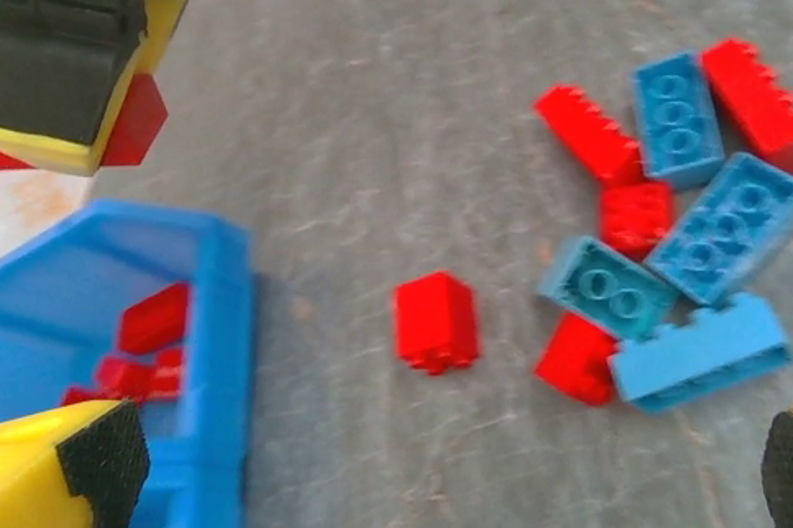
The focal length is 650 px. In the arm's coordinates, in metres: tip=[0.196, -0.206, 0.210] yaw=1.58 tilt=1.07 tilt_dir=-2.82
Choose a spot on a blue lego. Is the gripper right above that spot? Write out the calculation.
Blue lego: at (752, 207)
Where the gripper would land: (728, 520)
Gap right in the picture ≈ 0.038 m
Gap up in the picture ≈ 0.119 m
Picture right, in the arm's axes = (cos(yaw), sin(yaw)) = (cos(1.58), sin(1.58)) = (-0.009, 1.000)
Picture up, in the arm's axes = (-sin(yaw), cos(yaw)) = (-1.000, -0.009)
Move = gap right × picture right + gap up × picture up = 0.038 × (-0.009, 1.000) + 0.119 × (-1.000, -0.009) = (-0.119, 0.037) m
Target = tip + move = (0.196, -0.206) + (-0.119, 0.037) = (0.077, -0.169) m
Distance to move = √((-0.119)² + 0.037²) = 0.125 m
Lined up (within 0.02 m)? 0.125 ≥ 0.02, so no
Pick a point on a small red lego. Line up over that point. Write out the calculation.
Small red lego: at (588, 133)
Where the gripper would land: (728, 520)
Gap right in the picture ≈ -0.024 m
Gap up in the picture ≈ 0.173 m
Picture right, in the arm's axes = (cos(yaw), sin(yaw)) = (cos(1.58), sin(1.58)) = (-0.009, 1.000)
Picture up, in the arm's axes = (-sin(yaw), cos(yaw)) = (-1.000, -0.009)
Move = gap right × picture right + gap up × picture up = -0.024 × (-0.009, 1.000) + 0.173 × (-1.000, -0.009) = (-0.173, -0.026) m
Target = tip + move = (0.196, -0.206) + (-0.173, -0.026) = (0.023, -0.232) m
Distance to move = √((-0.173)² + (-0.026)²) = 0.175 m
Lined up before moving (within 0.02 m)? 0.175 ≥ 0.02, so no
